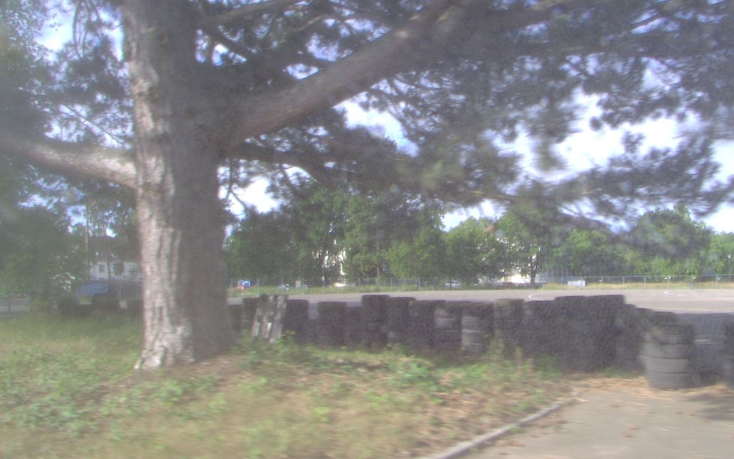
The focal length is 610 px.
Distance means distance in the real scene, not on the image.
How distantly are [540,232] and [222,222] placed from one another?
536 cm

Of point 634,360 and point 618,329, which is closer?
point 634,360

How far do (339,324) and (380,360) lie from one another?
428 centimetres

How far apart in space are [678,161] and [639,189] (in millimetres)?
1301

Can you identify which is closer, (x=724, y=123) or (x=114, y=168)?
(x=724, y=123)

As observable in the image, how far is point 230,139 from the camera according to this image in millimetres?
7853

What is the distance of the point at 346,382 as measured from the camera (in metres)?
6.55

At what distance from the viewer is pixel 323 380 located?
6.49 meters

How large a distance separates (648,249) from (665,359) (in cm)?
286

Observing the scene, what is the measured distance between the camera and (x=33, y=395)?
708 cm

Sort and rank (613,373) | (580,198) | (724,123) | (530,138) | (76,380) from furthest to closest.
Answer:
(613,373) → (76,380) → (580,198) → (530,138) → (724,123)

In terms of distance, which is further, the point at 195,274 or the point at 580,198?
the point at 195,274

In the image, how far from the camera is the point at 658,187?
10.4 m

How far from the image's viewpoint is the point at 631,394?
288 inches

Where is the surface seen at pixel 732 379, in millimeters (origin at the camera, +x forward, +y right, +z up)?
(7045, 4584, -1800)

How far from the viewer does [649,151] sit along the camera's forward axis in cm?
1080

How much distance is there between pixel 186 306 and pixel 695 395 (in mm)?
6202

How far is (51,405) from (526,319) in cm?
737

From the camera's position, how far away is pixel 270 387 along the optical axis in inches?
244

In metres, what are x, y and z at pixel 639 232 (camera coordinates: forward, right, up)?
(9.49, 4.43, -0.02)

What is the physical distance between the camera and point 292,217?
529 inches

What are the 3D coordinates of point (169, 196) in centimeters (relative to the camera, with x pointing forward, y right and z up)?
(731, -220, 34)

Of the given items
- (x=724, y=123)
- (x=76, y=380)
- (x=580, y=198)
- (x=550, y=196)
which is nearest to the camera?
(x=724, y=123)
